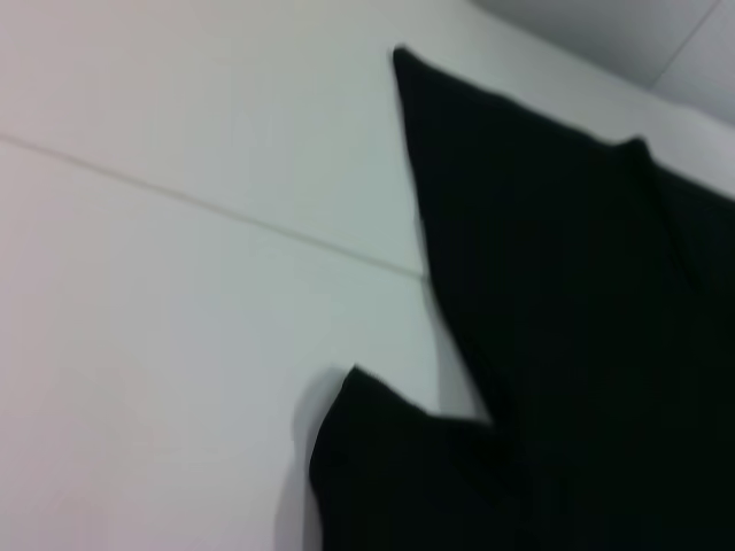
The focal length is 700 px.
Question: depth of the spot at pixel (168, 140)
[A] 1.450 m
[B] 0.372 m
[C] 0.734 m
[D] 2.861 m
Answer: B

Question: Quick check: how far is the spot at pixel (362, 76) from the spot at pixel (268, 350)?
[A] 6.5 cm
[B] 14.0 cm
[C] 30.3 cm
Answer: C

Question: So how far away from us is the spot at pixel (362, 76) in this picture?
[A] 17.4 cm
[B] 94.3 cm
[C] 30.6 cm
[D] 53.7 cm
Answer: D

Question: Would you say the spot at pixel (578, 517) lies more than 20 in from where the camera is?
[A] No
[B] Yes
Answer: A

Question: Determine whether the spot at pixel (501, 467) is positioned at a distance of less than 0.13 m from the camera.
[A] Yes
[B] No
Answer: B

